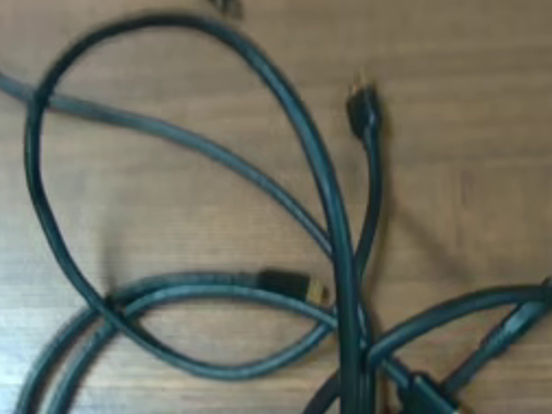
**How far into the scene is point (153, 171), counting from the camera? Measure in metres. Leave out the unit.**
0.317

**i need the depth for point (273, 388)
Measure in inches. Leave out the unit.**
10.9

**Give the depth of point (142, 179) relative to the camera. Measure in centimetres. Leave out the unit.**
31.6

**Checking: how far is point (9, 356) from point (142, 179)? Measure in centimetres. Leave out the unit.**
9.2

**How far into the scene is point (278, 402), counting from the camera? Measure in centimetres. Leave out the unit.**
27.4

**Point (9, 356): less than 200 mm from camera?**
Nope.

